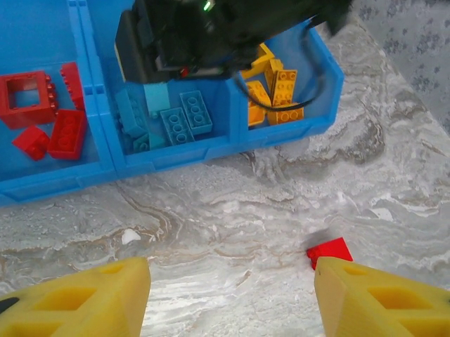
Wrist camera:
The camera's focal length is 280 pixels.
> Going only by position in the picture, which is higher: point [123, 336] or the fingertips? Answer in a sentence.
The fingertips are higher in the picture.
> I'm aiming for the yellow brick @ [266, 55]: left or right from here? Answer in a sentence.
To grasp the yellow brick @ [266, 55], the jaws have to slide right.
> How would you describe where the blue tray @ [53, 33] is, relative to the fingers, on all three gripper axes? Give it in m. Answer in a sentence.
Using the gripper's own axes, the move from the fingertips to the blue tray @ [53, 33] is 0.241 m left, 0.078 m up and 0.340 m forward.
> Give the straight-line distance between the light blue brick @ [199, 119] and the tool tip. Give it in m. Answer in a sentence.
The distance from the fingertips to the light blue brick @ [199, 119] is 0.328 m.
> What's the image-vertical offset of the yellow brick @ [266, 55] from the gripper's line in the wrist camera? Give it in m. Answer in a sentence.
In the gripper frame, the vertical correction needed to align with the yellow brick @ [266, 55] is 0.044 m up.
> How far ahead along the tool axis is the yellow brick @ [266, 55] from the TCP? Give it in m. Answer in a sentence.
For the fingertips to be even with the yellow brick @ [266, 55], the arm must advance 0.430 m.
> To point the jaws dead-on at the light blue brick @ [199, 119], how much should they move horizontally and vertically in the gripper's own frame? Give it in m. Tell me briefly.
Move the gripper 0.047 m left and 0.036 m down.
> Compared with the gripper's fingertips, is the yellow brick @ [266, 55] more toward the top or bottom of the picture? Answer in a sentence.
The yellow brick @ [266, 55] is closer to the top edge than the gripper's fingertips.
